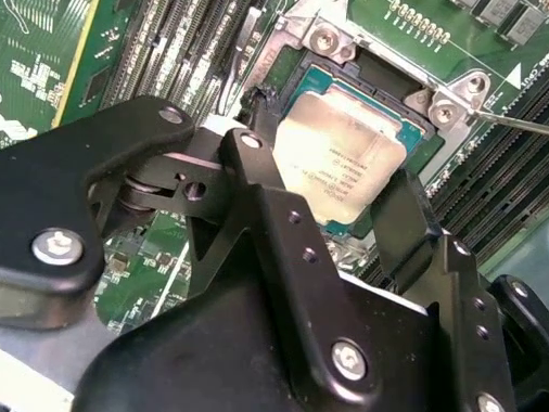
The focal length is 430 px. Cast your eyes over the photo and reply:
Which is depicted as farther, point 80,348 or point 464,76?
point 464,76

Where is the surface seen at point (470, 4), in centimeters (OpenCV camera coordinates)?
(5.7, -5.8, 11.8)

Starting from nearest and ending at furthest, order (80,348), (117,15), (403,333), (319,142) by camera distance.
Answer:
1. (80,348)
2. (403,333)
3. (117,15)
4. (319,142)

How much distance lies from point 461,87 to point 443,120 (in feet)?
0.041

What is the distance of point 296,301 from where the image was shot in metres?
0.070

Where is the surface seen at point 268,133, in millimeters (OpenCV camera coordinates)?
(-2, -21, 124)

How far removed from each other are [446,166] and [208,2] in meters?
0.099

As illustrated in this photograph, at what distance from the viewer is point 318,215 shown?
0.161 metres

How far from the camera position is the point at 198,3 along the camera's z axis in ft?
0.417

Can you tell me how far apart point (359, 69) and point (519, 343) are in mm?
90

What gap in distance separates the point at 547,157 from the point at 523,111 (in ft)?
0.075

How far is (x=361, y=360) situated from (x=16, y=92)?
0.483ft

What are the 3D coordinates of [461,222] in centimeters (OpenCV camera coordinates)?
(7.4, 0.7, 16.6)

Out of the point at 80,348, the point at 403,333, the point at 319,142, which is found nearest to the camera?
the point at 80,348

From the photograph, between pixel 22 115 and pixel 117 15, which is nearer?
pixel 117 15

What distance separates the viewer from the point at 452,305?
0.092 meters

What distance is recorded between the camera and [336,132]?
0.465 feet

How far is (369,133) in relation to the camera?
14.2cm

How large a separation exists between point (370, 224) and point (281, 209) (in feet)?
0.295

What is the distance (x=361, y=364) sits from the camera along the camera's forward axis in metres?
0.065

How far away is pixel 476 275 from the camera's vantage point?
0.346 feet

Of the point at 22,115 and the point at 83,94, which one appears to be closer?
the point at 83,94

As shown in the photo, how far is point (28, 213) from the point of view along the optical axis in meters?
0.067
